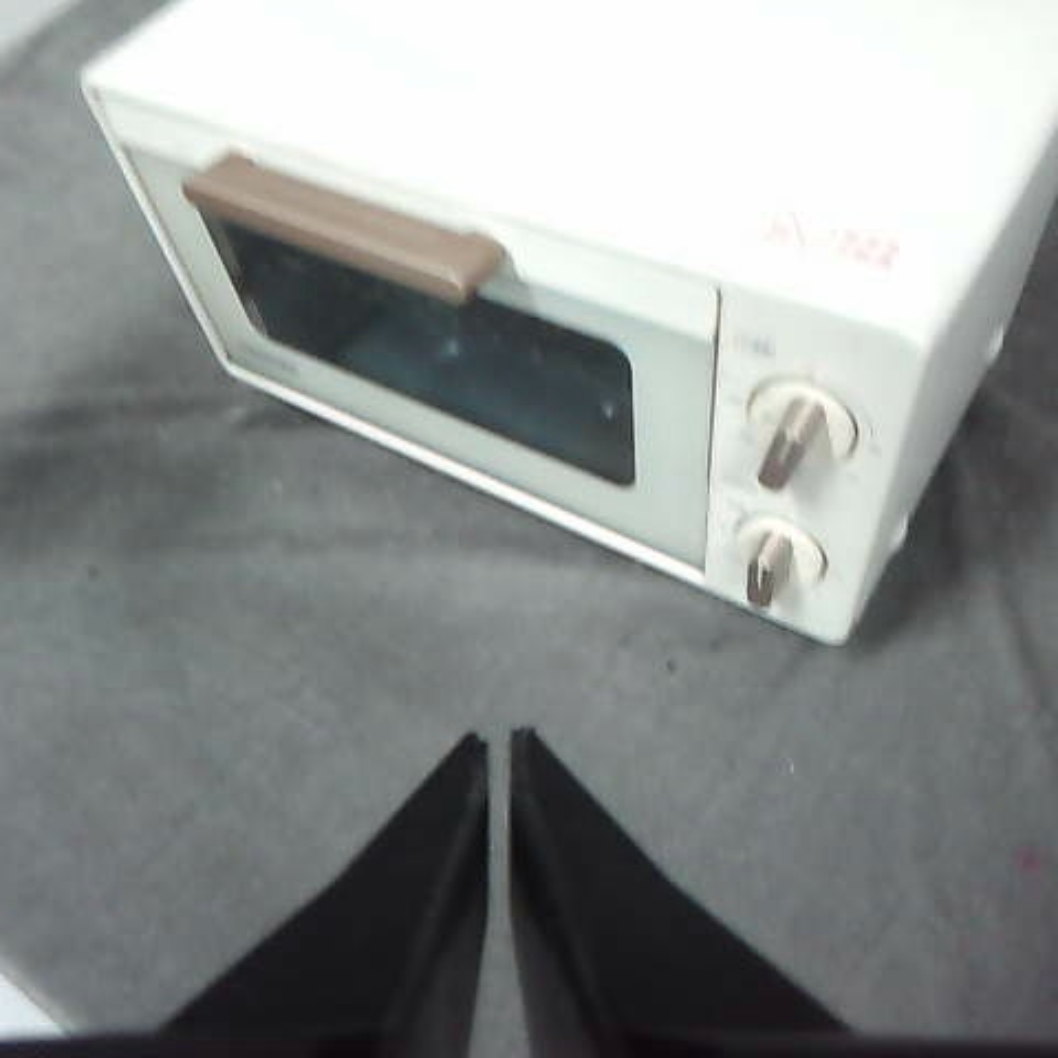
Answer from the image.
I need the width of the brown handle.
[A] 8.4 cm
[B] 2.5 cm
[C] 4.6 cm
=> B
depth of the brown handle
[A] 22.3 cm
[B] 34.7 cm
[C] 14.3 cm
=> B
